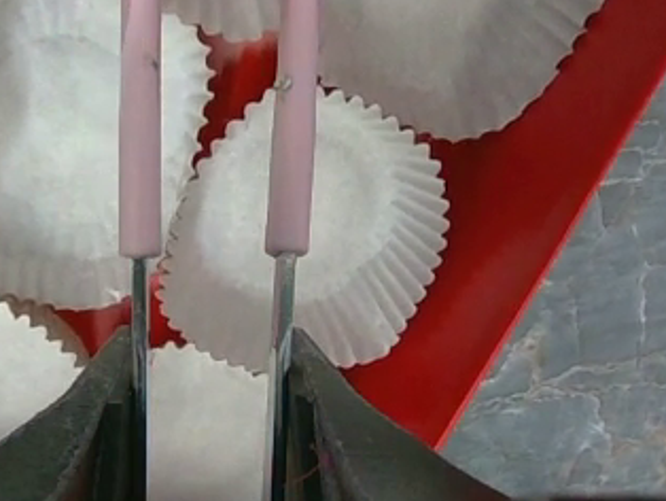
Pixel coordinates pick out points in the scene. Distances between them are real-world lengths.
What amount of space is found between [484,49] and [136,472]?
6.11 inches

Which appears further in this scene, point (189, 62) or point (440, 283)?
point (440, 283)

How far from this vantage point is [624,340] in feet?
0.955

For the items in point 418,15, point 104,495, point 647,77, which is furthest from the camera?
point 418,15

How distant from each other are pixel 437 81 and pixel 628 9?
0.052 metres

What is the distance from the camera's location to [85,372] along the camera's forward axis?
0.376 ft

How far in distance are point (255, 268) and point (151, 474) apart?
0.078m

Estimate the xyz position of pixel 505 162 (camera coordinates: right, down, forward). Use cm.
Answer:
(4.4, -2.3, 22.0)

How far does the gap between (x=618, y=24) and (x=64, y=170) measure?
0.139 m

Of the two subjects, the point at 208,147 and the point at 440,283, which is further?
the point at 440,283

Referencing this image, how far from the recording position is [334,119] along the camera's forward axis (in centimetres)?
21.8

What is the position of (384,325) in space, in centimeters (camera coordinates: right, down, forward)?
(1.4, 2.1, 23.6)

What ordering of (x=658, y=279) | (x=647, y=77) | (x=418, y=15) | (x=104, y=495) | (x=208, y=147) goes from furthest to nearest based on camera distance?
(x=658, y=279)
(x=418, y=15)
(x=208, y=147)
(x=647, y=77)
(x=104, y=495)

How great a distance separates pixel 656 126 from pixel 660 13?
81 millimetres

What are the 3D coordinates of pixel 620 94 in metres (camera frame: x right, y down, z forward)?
(0.060, -0.033, 0.182)

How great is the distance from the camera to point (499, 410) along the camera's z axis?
0.293m

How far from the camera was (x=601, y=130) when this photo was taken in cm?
18.5

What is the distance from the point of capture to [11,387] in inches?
9.34

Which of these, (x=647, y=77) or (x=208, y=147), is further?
(x=208, y=147)

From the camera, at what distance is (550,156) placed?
0.201 meters

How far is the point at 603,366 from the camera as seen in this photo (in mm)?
294

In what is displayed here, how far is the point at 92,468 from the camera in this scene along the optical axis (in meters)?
0.085

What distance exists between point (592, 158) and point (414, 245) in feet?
0.196
